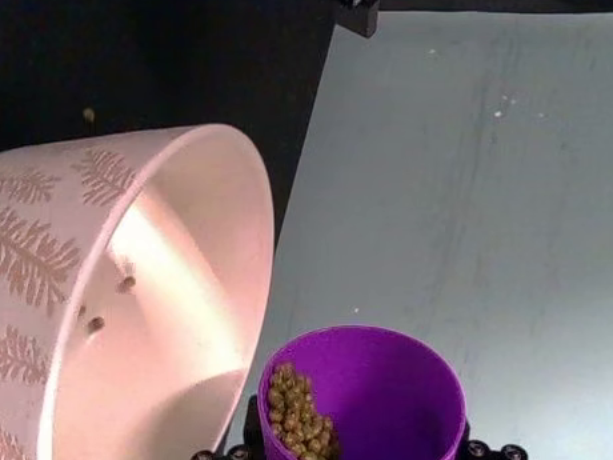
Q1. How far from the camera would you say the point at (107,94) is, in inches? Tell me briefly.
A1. Somewhere near 8.8 inches.

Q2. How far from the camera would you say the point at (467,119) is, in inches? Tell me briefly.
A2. Somewhere near 30.3 inches.

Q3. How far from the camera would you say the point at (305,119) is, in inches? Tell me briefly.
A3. Somewhere near 19.2 inches.

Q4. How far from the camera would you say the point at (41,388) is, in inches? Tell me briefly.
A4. Somewhere near 4.5 inches.

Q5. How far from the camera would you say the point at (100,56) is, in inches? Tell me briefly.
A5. Somewhere near 8.5 inches.

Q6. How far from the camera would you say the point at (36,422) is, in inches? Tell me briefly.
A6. Somewhere near 4.5 inches.

